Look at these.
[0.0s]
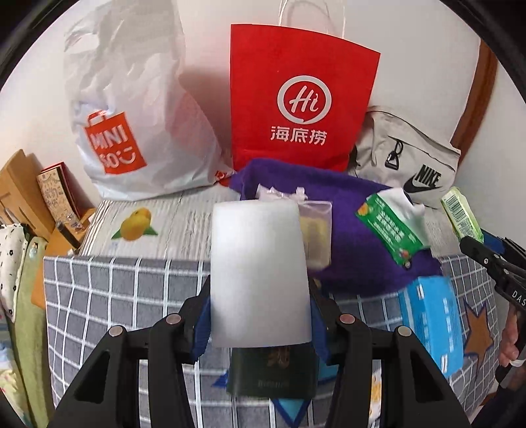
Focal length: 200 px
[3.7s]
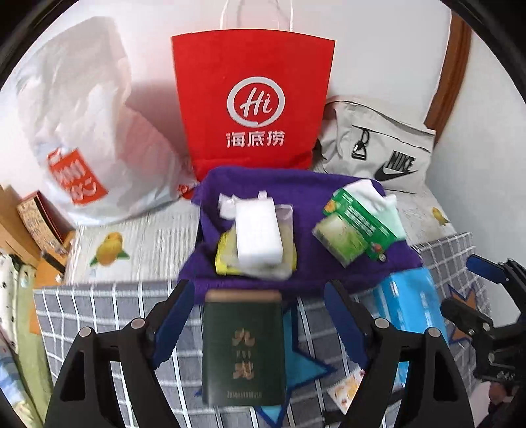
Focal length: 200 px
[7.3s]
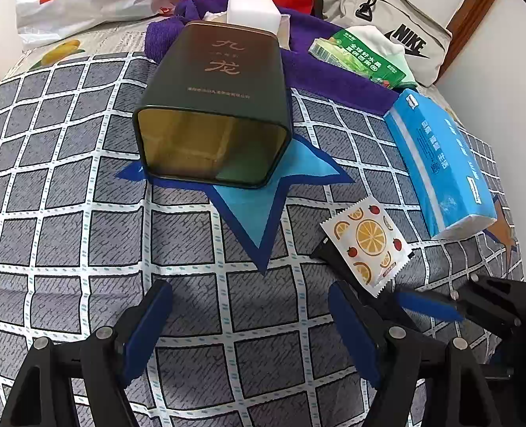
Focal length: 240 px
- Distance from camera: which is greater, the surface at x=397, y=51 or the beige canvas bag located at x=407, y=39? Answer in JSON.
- {"estimate": "beige canvas bag located at x=407, y=39"}
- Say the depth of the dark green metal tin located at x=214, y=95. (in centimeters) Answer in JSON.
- {"estimate_cm": 11}
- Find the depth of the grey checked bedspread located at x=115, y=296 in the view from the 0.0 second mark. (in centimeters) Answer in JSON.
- {"estimate_cm": 21}
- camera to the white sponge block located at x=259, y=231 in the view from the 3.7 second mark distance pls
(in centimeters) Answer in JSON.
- {"estimate_cm": 23}
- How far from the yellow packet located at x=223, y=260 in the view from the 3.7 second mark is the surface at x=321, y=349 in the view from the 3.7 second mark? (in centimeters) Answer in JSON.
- {"estimate_cm": 17}
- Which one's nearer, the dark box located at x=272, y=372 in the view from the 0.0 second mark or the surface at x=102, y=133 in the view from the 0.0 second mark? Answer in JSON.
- {"estimate": "dark box located at x=272, y=372 in the view from the 0.0 second mark"}
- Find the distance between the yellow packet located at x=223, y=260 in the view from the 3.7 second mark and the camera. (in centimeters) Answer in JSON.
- {"estimate_cm": 24}
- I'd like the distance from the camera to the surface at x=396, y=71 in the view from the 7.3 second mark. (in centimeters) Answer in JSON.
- {"estimate_cm": 26}
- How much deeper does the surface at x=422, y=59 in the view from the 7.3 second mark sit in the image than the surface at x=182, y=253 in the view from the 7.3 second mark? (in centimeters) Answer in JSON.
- {"estimate_cm": 23}
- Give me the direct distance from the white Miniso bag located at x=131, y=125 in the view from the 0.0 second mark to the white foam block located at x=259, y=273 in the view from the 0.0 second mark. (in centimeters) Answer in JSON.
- {"estimate_cm": 23}
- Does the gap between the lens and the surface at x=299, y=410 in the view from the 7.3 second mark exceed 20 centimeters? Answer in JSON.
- {"estimate": false}
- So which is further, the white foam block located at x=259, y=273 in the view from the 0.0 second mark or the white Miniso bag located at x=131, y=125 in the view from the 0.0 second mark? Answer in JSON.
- {"estimate": "white Miniso bag"}
